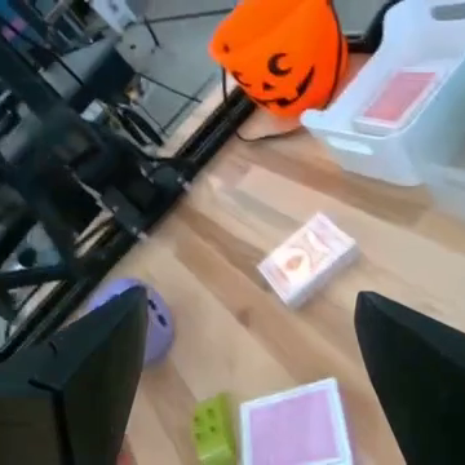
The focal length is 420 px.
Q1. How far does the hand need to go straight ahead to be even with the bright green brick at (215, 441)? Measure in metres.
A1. 0.190 m

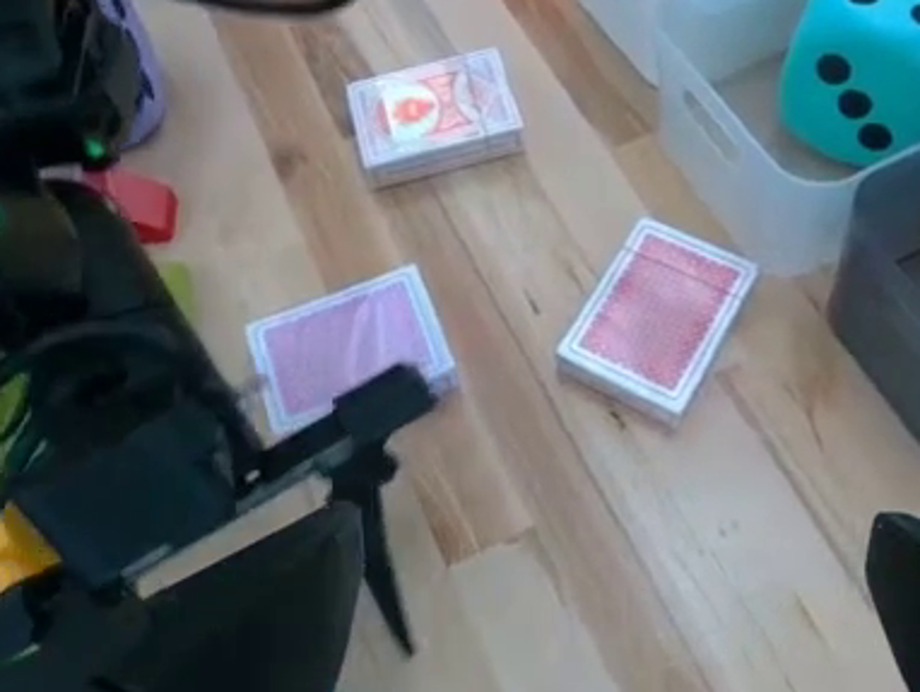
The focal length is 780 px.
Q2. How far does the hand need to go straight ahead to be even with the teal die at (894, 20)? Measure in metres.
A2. 0.297 m

